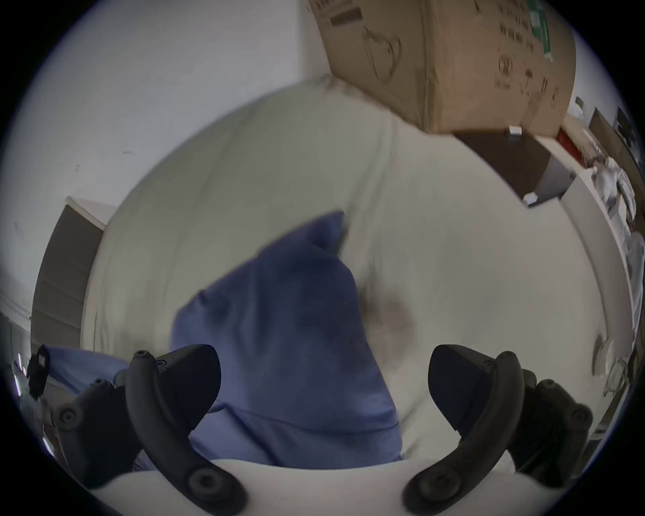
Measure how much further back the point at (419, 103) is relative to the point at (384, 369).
Approximately 7.7 centimetres.

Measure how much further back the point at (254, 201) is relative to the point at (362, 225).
Approximately 4.9 centimetres.

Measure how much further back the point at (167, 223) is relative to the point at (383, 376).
Approximately 15.1 centimetres.

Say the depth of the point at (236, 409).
Approximately 12.4 centimetres.

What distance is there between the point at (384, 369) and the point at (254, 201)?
Approximately 22.3 centimetres.

